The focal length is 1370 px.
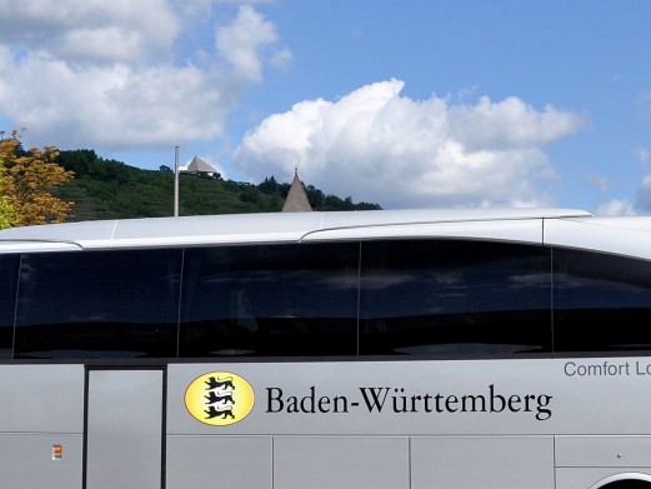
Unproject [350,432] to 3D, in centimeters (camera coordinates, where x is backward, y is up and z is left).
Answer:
(-1302, -177, -24)

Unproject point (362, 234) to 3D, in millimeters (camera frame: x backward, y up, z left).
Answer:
(-13130, 96, -359)

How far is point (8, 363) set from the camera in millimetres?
14163

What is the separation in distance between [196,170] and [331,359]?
33568 mm

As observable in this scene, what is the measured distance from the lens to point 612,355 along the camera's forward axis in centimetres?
1235

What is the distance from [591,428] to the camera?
12370 mm

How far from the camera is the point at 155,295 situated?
44.9ft

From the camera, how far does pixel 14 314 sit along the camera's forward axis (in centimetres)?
1413

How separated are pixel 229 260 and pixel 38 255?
84.0 inches

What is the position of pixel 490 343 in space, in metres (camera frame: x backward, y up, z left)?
(-12.66, -0.91, -1.52)

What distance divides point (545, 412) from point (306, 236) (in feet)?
9.22

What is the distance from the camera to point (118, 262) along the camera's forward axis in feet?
45.4

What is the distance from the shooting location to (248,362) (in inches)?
525

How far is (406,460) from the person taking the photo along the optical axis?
1287 centimetres

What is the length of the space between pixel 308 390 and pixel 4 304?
3.41 meters

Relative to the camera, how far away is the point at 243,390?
13382mm

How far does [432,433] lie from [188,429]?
97.9 inches

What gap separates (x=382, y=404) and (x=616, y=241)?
264 centimetres
